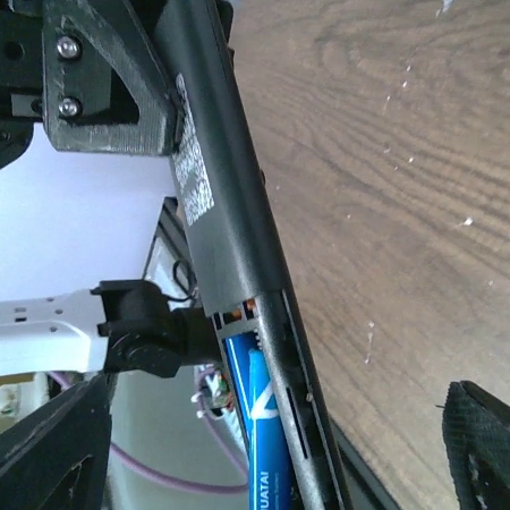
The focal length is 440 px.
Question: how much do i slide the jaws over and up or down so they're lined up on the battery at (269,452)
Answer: 0.2 inches to the left and 0.7 inches down, then it's aligned.

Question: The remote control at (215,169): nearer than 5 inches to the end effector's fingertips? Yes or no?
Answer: yes

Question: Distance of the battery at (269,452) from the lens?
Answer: Somewhere near 4.2 inches.

